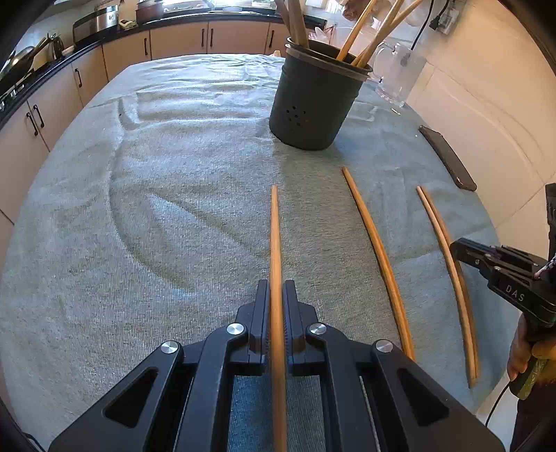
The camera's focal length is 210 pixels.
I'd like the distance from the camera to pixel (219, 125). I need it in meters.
approx. 0.202 meters

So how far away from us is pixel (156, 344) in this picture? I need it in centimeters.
approx. 9.8 centimeters

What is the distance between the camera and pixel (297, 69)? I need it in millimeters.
approx. 137 millimeters

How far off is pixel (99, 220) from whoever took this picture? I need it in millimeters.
approx. 125 millimeters

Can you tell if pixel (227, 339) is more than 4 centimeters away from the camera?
yes

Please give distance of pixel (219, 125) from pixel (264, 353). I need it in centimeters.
approx. 21.3 centimeters

